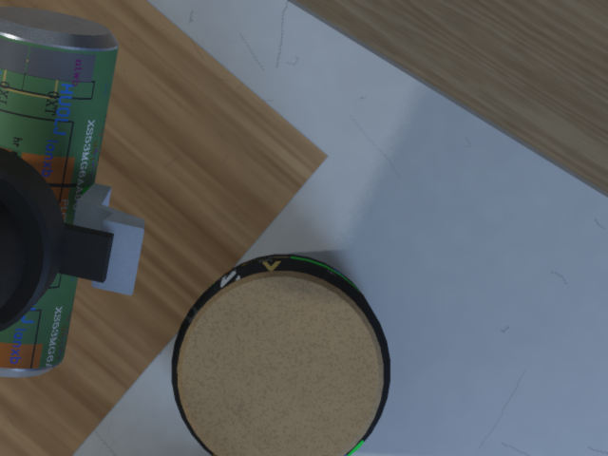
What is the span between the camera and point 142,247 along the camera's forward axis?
3.140 feet

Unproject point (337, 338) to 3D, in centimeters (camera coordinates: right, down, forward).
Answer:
(1.3, 4.3, 82.6)

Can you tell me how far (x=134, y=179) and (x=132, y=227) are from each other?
0.210 meters

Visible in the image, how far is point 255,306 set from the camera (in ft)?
2.708

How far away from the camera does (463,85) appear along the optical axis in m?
1.807

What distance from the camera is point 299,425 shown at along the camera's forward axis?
32.53 inches

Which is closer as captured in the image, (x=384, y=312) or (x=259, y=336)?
(x=259, y=336)

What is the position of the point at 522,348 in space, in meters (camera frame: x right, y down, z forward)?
(0.098, 0.054, 0.958)

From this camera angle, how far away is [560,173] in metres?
0.957

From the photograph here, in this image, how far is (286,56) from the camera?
37.64 inches

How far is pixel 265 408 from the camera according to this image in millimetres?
826

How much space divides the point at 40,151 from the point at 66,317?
7.1cm

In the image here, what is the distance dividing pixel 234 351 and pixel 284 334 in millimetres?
20

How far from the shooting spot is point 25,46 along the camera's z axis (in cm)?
77.6

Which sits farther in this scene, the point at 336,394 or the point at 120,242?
the point at 336,394

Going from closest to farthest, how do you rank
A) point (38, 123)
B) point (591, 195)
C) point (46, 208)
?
point (46, 208), point (38, 123), point (591, 195)

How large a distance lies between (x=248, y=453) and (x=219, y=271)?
0.148 meters
